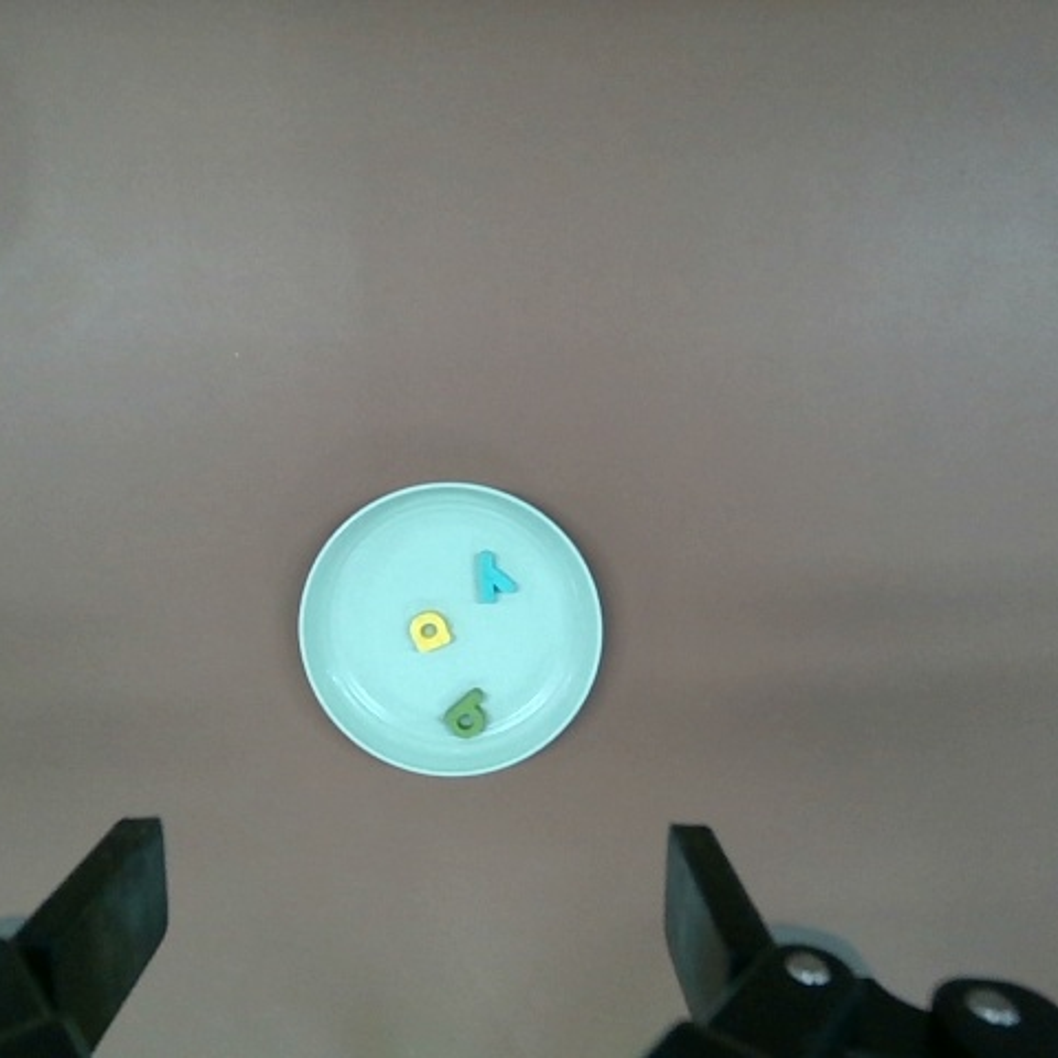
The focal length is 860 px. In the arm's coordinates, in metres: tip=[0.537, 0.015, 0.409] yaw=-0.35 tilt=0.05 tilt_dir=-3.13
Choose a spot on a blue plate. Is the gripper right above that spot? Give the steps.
Blue plate: pixel (470, 556)
Spot straight below the gripper: (485, 541)
Offset right in the image ≈ -0.010 m
Offset up in the image ≈ -0.010 m
Image right, in the arm's axes = (cos(yaw), sin(yaw)) = (cos(-0.35), sin(-0.35)) = (0.939, -0.343)
Image up, in the arm's axes = (-sin(yaw), cos(yaw)) = (0.343, 0.939)
Move = offset right * image right + offset up * image up = -0.010 * (0.939, -0.343) + (-0.010) * (0.343, 0.939) = (-0.013, -0.006) m
New position = tip + move = (0.537, 0.015) + (-0.013, -0.006) = (0.524, 0.009) m
Distance to move = sqrt((-0.013)^2 + (-0.006)^2) = 0.014 m
Lined up (within 0.02 m)? 0.014 < 0.02, so yes
